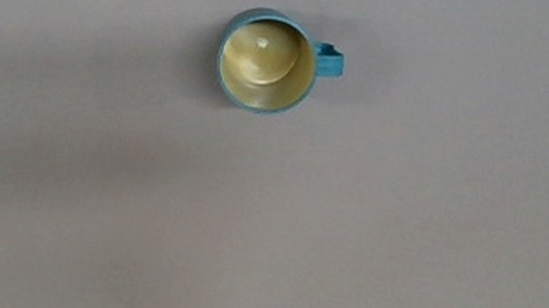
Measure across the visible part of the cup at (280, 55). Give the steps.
Physical size ≈ 9.0 cm
Edge pixels: (245, 108), (300, 27)
Apparent size = sqrt((300 - 245)^2 + (108 - 27)^2) = 98 px
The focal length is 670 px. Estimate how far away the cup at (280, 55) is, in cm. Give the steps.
Distance from the camera = focal length * physical size / apparent size = 670 * 9.0 / 98 = 61.5 cm
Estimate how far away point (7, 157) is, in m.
0.666
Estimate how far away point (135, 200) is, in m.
0.673
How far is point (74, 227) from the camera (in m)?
0.683
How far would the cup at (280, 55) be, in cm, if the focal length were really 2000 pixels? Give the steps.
Distance from the camera = focal length * physical size / apparent size = 2000 * 9.0 / 98 = 183.7 cm
